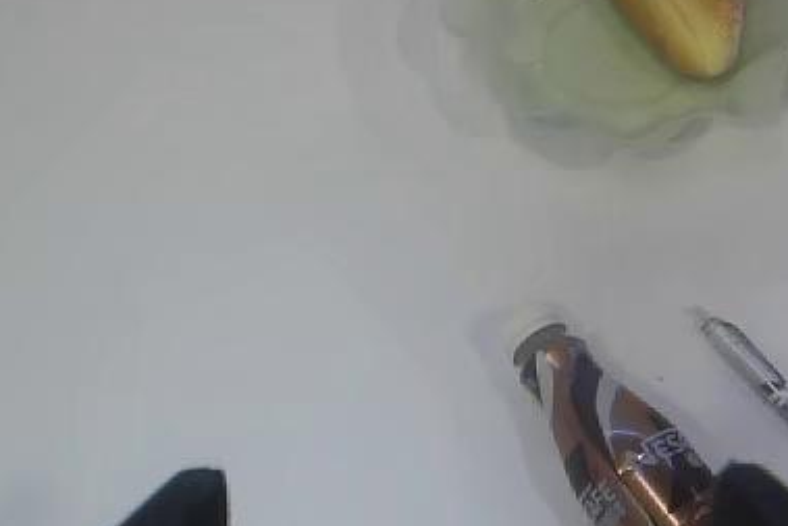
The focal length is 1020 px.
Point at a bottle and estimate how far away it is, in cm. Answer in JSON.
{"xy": [643, 485], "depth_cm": 45.0}
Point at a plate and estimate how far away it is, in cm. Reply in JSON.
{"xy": [564, 63], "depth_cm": 63.4}
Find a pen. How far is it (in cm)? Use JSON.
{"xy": [730, 344], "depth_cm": 53.1}
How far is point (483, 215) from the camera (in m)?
0.586
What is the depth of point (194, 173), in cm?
61.0
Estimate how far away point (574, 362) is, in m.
0.493
